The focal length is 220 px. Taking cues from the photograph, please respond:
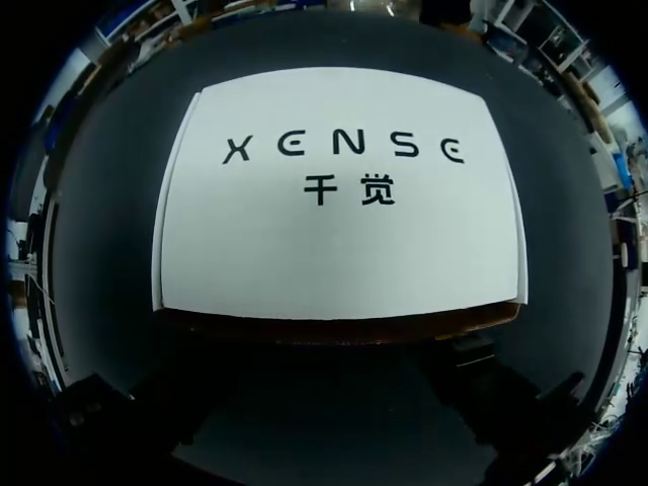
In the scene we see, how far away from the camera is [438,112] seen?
0.265ft

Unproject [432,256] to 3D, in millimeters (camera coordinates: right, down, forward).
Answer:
(36, 2, 72)

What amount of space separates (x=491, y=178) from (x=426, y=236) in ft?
0.171

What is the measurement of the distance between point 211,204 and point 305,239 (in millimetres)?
42

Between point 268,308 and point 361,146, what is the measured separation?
0.232ft

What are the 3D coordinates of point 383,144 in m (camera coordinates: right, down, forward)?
(0.020, -0.043, 0.078)

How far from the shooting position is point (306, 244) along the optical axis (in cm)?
7.3

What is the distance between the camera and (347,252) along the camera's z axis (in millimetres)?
72

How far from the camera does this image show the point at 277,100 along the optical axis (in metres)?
0.080

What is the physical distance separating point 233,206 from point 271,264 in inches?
1.11

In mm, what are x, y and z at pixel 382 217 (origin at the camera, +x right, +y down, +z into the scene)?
(17, -12, 74)

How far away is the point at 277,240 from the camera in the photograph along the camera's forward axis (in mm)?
73

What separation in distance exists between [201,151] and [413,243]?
3.91 inches

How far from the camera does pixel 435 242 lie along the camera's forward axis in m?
0.073

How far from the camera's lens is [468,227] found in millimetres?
74

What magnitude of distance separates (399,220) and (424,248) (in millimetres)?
14

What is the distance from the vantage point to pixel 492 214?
0.076 m

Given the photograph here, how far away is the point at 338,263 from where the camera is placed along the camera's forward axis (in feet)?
0.236
